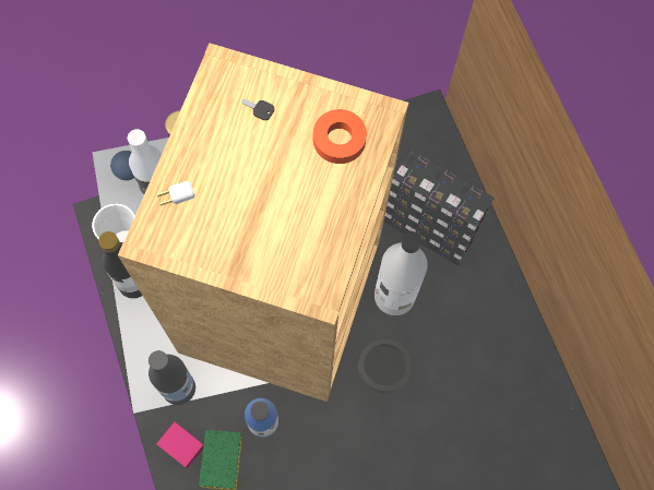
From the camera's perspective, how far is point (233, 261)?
112.6 centimetres

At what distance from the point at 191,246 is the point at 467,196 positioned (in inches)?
22.46

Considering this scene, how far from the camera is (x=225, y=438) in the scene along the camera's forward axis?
61.27 inches

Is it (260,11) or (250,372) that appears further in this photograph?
(260,11)

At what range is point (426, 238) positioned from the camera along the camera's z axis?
1.677 metres

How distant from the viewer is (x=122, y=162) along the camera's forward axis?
5.570 feet

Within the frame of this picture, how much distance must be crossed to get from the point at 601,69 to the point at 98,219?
1.579 meters

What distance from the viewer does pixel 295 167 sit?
1170 mm

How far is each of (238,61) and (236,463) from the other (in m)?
0.694

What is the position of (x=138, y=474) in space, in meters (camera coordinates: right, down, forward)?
(-0.449, 0.545, 2.179)

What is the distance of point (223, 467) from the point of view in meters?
1.540

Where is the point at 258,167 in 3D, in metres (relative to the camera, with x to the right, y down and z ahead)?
(-0.088, -0.099, 1.169)

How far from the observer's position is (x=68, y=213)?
2397 millimetres

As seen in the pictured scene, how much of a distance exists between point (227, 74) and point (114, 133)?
134.1 centimetres

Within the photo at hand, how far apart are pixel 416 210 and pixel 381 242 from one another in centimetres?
14.6

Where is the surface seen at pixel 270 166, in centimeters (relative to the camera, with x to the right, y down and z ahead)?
(-7.3, -10.1, 117.0)

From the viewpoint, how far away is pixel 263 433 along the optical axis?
1.550 meters

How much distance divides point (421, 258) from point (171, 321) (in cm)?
41.1

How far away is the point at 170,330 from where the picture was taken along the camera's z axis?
145.9 centimetres
